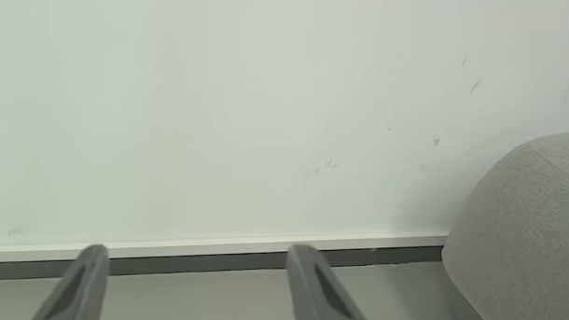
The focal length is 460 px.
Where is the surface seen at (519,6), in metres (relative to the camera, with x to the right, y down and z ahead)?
(0.324, -0.209, 0.738)

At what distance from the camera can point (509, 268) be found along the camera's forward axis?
0.620 m

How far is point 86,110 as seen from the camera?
612 mm

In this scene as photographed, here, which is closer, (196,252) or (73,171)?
(73,171)

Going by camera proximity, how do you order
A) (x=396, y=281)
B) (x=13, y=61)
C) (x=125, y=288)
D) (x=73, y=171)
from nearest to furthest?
(x=13, y=61) → (x=73, y=171) → (x=125, y=288) → (x=396, y=281)

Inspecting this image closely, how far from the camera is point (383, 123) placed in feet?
2.490

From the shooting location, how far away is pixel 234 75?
65.7 cm

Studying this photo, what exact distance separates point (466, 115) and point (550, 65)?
0.458 ft

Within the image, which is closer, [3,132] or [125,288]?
[3,132]

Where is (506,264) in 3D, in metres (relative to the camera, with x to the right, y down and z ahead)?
(0.286, 0.138, 0.626)

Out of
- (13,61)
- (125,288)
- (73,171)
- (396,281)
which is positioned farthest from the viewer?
(396,281)

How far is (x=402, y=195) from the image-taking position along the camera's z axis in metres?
0.832

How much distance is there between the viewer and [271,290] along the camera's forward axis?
78.3 cm

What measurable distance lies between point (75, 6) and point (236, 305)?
50.5 cm

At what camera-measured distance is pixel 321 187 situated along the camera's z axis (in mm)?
779

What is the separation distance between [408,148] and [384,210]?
0.117 m

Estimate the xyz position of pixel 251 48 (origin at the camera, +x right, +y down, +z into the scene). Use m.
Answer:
(-0.047, -0.149, 0.649)

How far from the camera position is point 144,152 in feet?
2.177

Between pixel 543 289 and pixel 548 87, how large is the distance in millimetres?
374

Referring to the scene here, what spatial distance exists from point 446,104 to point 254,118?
30.3 centimetres

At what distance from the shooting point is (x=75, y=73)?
1.934 ft

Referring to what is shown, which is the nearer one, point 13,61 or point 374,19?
point 13,61

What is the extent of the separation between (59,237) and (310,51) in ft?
1.570
